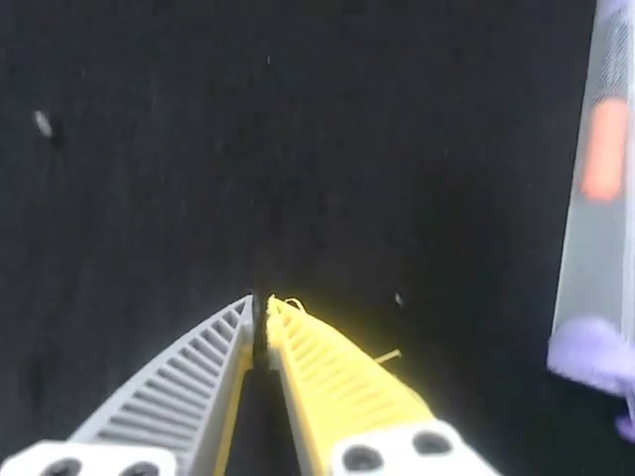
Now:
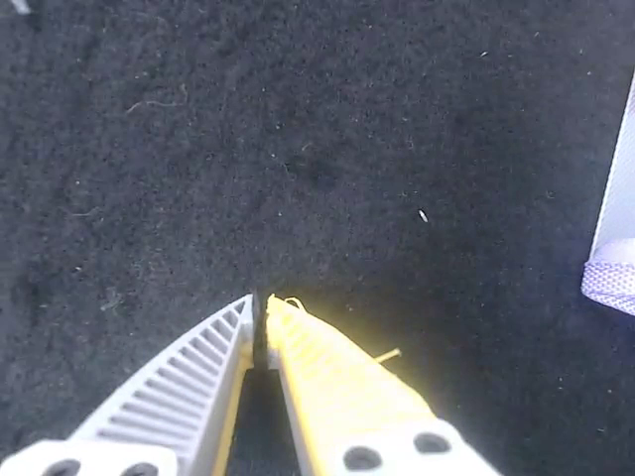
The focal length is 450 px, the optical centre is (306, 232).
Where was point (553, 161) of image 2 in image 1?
[510, 254]
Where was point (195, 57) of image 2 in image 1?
[195, 168]
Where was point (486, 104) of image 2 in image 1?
[448, 206]
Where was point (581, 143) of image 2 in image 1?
[535, 238]
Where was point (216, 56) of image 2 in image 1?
[213, 167]
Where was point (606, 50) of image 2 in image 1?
[550, 158]
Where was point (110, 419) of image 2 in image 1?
on the gripper
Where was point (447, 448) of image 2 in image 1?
on the gripper
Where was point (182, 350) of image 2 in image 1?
on the gripper
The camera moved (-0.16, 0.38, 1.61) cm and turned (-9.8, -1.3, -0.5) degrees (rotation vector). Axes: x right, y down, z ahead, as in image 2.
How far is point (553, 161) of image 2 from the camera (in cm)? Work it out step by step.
Same point in image 1: (510, 254)
Lens distortion: small
Corrected for the turn = (510, 254) rotated by (9.8, 1.3, 0.5) degrees = (524, 178)
Parallax in x = 524 - 553 = -29 px
Pixels from centre = 524 - 306 = 218 px
Depth = (focal length × move right - pixels from centre × move ahead) / parallax = (450 × (-0.16) - 218 × 1.61) / (-29) = (-72 - 350.98) / (-29) = -422.98 / (-29) = 14.6 cm
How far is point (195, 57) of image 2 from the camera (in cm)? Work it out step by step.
Same point in image 1: (195, 168)
Lens distortion: small
Corrected for the turn = (195, 168) rotated by (9.8, 1.3, 0.5) degrees = (202, 86)
Parallax in y = 86 - 57 = 29 px
Pixels from centre = 86 - 232 = -146 px
Depth = (focal length × move down - pixels from centre × move ahead) / parallax = (450 × 0.38 - (-146) × 1.61) / 29 = (171 - (-235.06)) / 29 = 406.06 / 29 = 14.0 cm
